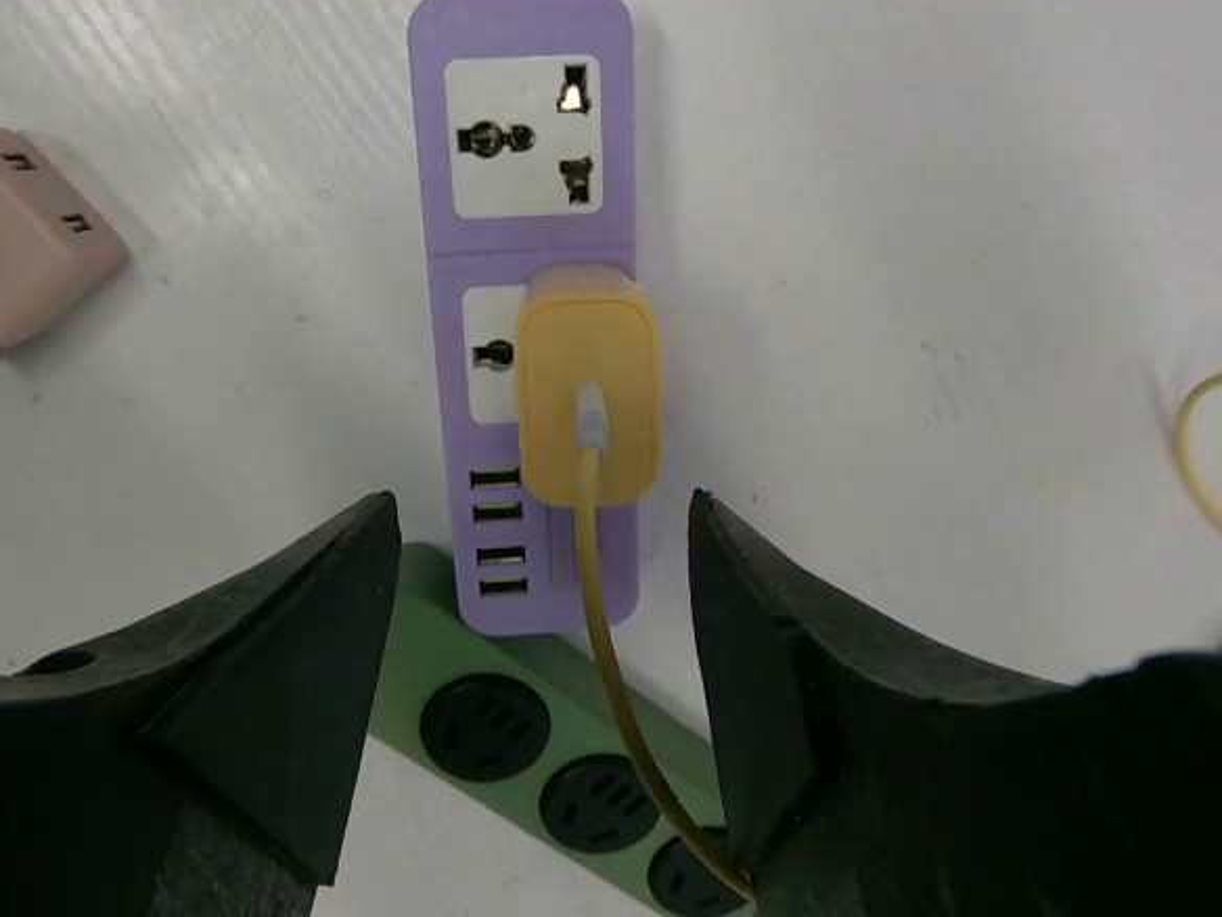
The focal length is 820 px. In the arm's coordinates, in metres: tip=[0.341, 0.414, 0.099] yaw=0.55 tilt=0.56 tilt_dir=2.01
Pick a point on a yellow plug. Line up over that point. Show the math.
Yellow plug: pixel (591, 384)
Spot straight below the gripper: (537, 485)
Gap right in the image: about 0.011 m
Gap up in the image: about 0.019 m
Image right, in the arm's axes = (cos(yaw), sin(yaw)) = (cos(0.55), sin(0.55)) = (0.853, 0.523)
Image up, in the arm's axes = (-sin(yaw), cos(yaw)) = (-0.523, 0.853)
Move = gap right * image right + gap up * image up = 0.011 * (0.853, 0.523) + 0.019 * (-0.523, 0.853) = (-0.001, 0.022) m
New position = tip + move = (0.341, 0.414) + (-0.001, 0.022) = (0.340, 0.436) m
Distance to move = sqrt((-0.001)^2 + 0.022^2) = 0.022 m
Lined up before the move (within 0.02 m)? 0.022 >= 0.02, so no
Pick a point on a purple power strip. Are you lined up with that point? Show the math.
Purple power strip: pixel (522, 122)
Spot straight below the gripper: (537, 485)
Gap right in the image: about -0.002 m
Gap up in the image: about 0.068 m
Image right, in the arm's axes = (cos(yaw), sin(yaw)) = (cos(0.55), sin(0.55)) = (0.853, 0.523)
Image up, in the arm's axes = (-sin(yaw), cos(yaw)) = (-0.523, 0.853)
Move = gap right * image right + gap up * image up = -0.002 * (0.853, 0.523) + 0.068 * (-0.523, 0.853) = (-0.037, 0.057) m
New position = tip + move = (0.341, 0.414) + (-0.037, 0.057) = (0.304, 0.471) m
Distance to move = sqrt((-0.037)^2 + 0.057^2) = 0.068 m
Lined up (within 0.02 m)? 0.068 >= 0.02, so no
